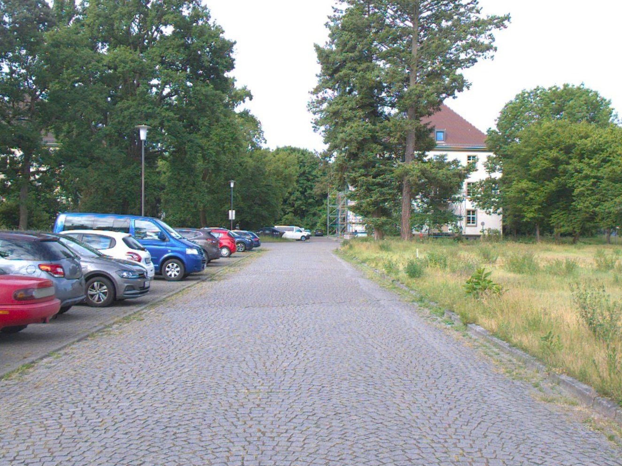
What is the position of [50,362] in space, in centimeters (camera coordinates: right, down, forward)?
(-318, 152, 937)

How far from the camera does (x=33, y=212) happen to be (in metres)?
70.9

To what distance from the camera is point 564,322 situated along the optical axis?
1143cm

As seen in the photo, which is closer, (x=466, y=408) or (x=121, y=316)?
(x=466, y=408)

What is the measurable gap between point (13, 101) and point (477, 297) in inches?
2160

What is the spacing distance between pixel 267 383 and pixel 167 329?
4755 millimetres

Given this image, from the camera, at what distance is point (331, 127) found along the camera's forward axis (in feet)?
238

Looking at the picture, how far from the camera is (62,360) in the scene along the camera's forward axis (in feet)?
31.6

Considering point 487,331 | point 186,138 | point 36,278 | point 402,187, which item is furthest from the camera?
point 186,138

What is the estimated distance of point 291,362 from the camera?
8.73 m

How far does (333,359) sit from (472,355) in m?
1.99

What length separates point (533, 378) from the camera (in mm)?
8256

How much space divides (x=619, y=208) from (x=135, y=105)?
42535 mm

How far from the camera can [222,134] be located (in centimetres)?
7298

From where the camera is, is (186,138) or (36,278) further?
(186,138)

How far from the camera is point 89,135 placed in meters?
73.8

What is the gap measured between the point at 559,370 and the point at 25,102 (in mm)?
58908

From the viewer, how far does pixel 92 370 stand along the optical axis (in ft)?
28.2

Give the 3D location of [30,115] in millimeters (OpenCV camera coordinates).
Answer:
(-22338, -8922, 61086)

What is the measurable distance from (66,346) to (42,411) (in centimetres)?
408

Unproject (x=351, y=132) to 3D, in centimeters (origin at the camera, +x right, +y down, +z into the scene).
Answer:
(337, -803, 6315)

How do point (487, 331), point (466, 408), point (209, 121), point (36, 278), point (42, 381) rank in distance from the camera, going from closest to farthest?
point (466, 408) < point (42, 381) < point (36, 278) < point (487, 331) < point (209, 121)

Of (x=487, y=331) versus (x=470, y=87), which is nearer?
(x=487, y=331)
